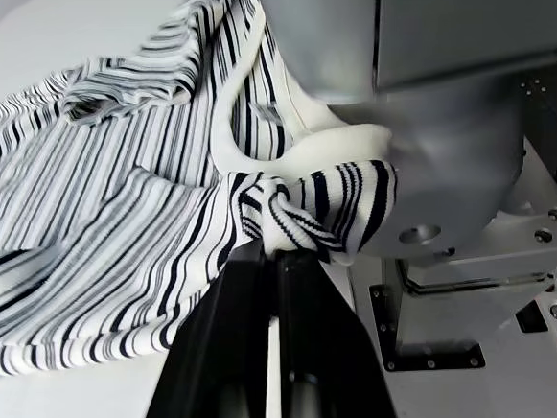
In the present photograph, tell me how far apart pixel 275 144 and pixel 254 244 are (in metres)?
0.090

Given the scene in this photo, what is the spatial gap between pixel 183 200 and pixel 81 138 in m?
0.158

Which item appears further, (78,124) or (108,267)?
(78,124)

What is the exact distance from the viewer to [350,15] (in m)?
0.069

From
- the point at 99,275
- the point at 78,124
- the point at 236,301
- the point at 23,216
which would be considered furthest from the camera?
the point at 78,124

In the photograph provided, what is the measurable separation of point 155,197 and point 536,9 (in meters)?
0.197

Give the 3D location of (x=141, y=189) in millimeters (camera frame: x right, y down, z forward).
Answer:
(-97, -14, 208)

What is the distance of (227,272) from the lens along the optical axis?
7.2 centimetres

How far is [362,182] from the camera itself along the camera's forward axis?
8.7 cm

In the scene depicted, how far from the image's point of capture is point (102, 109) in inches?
11.24

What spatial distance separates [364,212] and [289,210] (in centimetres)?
2.4

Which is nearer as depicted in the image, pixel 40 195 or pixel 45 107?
pixel 40 195

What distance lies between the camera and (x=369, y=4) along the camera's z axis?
0.068 metres

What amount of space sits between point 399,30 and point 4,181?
1.146 ft

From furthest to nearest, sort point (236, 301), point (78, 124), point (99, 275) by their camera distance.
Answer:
point (78, 124)
point (99, 275)
point (236, 301)

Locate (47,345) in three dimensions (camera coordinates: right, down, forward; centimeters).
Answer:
(-13.4, 7.9, 16.3)

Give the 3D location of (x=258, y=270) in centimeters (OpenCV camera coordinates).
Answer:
(-0.5, 1.6, 7.3)

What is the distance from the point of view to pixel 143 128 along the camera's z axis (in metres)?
0.251

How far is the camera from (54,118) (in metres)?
0.310

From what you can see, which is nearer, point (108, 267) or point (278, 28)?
point (278, 28)

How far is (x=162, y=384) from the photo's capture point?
51mm

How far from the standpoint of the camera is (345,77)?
0.079m

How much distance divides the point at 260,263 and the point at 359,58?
5.7 cm
